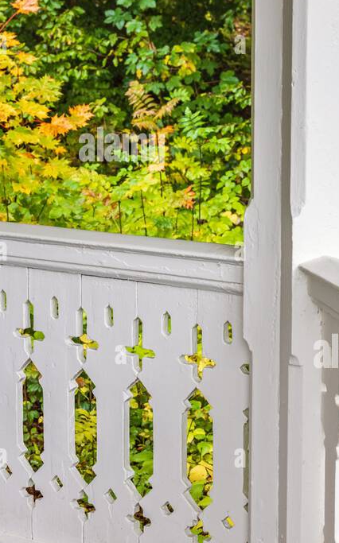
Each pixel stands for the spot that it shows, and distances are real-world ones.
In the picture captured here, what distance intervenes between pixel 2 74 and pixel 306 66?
8.74 ft

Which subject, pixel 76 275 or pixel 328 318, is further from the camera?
pixel 76 275

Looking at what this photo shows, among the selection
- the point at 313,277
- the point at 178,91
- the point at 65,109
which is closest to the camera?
the point at 313,277

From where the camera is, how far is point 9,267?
277cm

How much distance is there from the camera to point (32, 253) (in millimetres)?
2701

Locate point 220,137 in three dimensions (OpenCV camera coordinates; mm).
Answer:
(346, -900, 7196)

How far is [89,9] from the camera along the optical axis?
8671 millimetres

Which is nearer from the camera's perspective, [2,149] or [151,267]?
[151,267]

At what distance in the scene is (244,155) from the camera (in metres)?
7.21

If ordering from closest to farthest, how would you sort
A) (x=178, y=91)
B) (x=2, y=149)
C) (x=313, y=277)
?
(x=313, y=277)
(x=2, y=149)
(x=178, y=91)

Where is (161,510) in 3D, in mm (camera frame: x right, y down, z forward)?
(-21, 575, 2648)

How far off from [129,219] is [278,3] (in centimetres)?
299

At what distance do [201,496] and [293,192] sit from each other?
2037mm

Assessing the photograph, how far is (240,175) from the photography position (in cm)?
716

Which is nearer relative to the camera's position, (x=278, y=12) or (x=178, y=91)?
(x=278, y=12)

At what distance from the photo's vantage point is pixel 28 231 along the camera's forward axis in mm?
2714

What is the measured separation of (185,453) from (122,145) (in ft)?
17.7

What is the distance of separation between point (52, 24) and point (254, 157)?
5747mm

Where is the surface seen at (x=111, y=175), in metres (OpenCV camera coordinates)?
(-0.43, -0.72, 8.00)

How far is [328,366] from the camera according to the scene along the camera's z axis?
2.28 metres

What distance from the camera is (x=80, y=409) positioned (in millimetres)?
4541

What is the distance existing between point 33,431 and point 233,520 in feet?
6.09

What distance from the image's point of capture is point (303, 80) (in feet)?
7.27
